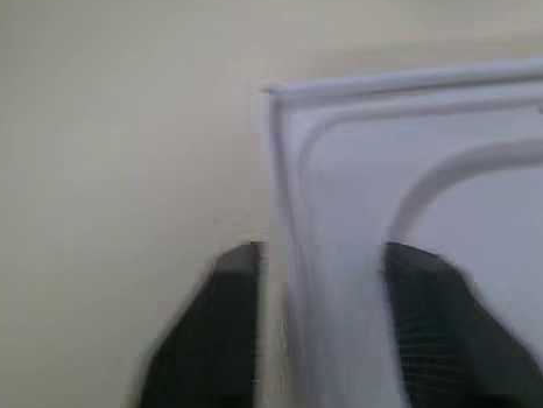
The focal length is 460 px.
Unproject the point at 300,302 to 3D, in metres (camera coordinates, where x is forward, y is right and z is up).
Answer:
(0.096, 0.006, -0.021)

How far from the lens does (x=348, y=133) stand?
0.366ft

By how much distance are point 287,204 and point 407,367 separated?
4.4cm

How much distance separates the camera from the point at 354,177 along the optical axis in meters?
0.108

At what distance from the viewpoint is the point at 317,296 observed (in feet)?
0.317

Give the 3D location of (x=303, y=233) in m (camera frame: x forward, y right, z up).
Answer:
(0.102, 0.007, -0.007)

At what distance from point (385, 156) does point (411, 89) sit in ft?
0.069

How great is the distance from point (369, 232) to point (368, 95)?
0.119 ft

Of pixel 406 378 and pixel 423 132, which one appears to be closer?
pixel 406 378

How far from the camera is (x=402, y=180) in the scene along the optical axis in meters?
0.108

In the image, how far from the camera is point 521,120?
0.114 m

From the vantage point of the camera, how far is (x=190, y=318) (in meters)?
0.070

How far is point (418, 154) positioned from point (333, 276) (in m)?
0.037

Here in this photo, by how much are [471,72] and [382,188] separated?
0.041 m

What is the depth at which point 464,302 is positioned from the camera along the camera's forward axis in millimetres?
70

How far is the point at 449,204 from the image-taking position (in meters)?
0.107

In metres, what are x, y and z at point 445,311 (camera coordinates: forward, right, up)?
(0.068, 0.026, -0.016)

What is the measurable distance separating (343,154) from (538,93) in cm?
5.5

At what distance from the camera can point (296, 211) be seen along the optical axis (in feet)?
0.343
